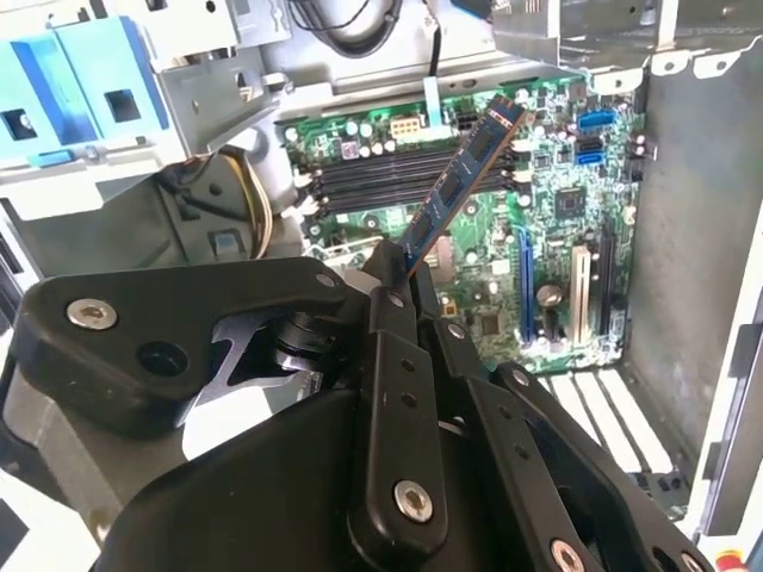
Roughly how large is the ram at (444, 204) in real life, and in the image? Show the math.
Physical size ≈ 5.4 cm
Edge pixels: (405, 263), (512, 103)
Size in pixels = √((512 − 405)² + (263 − 103)²) = 192 px
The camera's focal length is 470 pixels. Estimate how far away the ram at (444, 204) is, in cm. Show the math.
Distance from the camera = focal length × physical size ÷ size in pixels = 470 × 5.4 ÷ 192 = 13.2 cm
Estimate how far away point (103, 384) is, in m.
0.064
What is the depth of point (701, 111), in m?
0.257
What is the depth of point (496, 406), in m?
0.090
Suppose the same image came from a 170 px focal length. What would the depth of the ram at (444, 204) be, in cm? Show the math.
Distance from the camera = focal length × physical size ÷ size in pixels = 170 × 5.4 ÷ 192 = 4.8 cm
